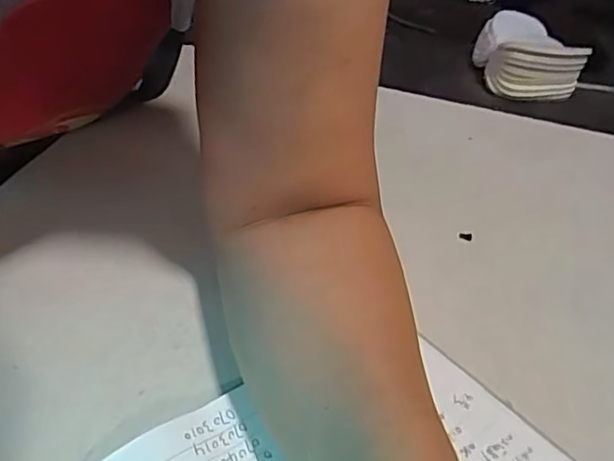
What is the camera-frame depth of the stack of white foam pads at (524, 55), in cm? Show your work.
Edge pixels: (476, 39), (577, 85)
Real size parallel to the image plane ≈ 11.0 cm
Size in pixels = √((577 - 476)² + (85 - 39)²) = 111 px
Focal length ≈ 580 px
Depth = focal length × real size / size in pixels = 580 × 11.0 / 111 = 57.5 cm
